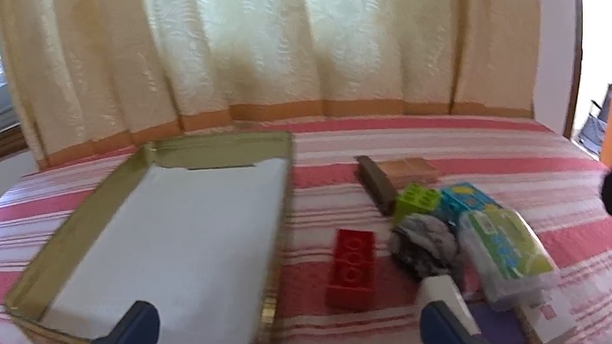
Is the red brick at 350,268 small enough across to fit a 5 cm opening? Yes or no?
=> Yes.
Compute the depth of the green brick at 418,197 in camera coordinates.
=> 24.6 cm.
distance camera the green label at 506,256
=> 16.2 cm.
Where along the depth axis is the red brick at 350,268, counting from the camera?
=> 20.8 cm.
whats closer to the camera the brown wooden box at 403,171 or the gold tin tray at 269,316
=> The gold tin tray.
